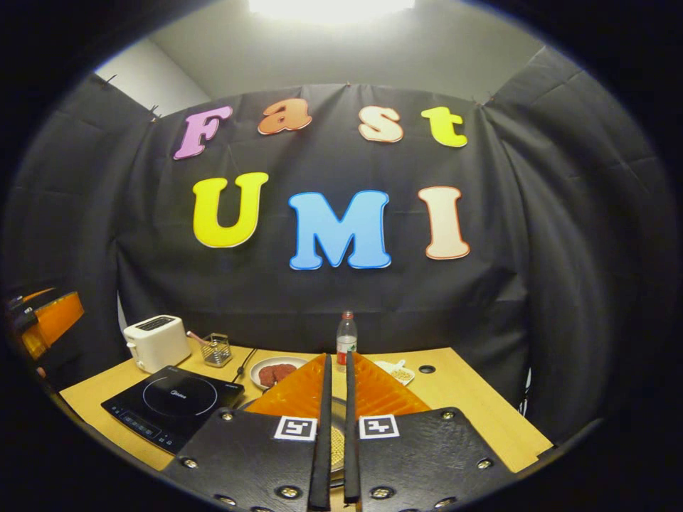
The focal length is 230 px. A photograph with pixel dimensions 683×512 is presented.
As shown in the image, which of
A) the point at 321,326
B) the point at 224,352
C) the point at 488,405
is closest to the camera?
the point at 488,405

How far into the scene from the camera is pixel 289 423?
0.06 metres

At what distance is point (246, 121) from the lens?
0.83 meters

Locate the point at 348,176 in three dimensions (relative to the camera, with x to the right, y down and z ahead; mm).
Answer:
(26, -334, 800)

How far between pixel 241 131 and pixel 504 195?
1.17 meters

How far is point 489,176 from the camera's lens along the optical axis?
2.406 feet

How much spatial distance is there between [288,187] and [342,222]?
0.856ft

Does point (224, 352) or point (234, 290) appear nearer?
point (224, 352)

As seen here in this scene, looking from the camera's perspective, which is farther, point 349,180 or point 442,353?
point 349,180

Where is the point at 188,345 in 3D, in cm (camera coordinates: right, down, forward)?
(-53.1, 34.8, 60.0)

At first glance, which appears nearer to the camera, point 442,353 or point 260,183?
point 442,353

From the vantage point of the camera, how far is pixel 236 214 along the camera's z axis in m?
0.80

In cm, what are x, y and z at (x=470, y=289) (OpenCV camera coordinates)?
(45.8, 13.0, 70.7)

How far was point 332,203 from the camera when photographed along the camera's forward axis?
795mm

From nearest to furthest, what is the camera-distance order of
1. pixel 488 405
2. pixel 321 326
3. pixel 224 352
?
pixel 488 405, pixel 224 352, pixel 321 326

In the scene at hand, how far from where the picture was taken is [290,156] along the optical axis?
819 mm

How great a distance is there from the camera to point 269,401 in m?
0.08

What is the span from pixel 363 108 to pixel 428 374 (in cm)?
119.6

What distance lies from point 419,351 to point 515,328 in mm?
385

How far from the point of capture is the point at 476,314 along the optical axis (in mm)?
699

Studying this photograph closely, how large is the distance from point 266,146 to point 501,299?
1.14 metres

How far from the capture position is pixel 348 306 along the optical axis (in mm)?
770

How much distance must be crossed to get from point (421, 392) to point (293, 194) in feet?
2.75
